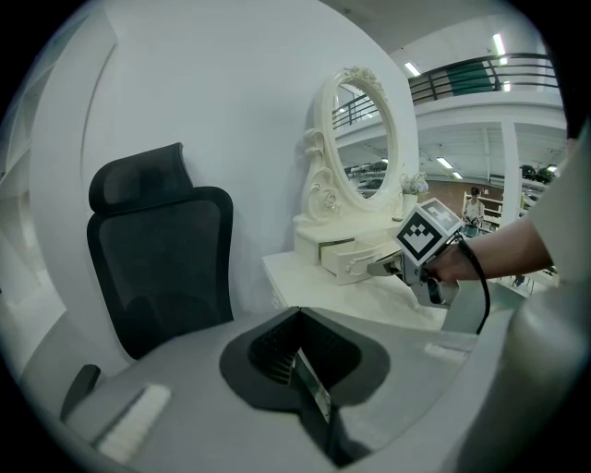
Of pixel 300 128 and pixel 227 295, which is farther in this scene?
pixel 300 128

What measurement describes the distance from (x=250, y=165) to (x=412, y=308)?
1.961ft

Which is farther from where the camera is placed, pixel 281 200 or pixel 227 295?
pixel 281 200

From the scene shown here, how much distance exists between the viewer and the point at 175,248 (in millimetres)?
309

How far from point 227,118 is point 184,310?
62.1cm

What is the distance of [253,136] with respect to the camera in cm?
40.6

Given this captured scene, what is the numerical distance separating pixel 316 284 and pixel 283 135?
20.01 inches

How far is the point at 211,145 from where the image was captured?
36.6 cm

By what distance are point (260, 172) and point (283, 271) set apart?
0.34 meters

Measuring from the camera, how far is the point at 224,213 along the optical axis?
0.36 metres

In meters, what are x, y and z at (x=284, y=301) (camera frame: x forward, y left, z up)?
(0.273, 0.024, -0.132)

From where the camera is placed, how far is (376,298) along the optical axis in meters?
0.26

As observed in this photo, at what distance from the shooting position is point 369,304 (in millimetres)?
250

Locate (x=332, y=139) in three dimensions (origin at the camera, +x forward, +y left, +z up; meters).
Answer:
(0.411, -0.125, 0.339)

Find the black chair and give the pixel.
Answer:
(162, 259)

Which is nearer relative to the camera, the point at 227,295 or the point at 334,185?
the point at 227,295

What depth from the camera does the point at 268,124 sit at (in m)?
0.41

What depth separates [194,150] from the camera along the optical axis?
34.9 centimetres
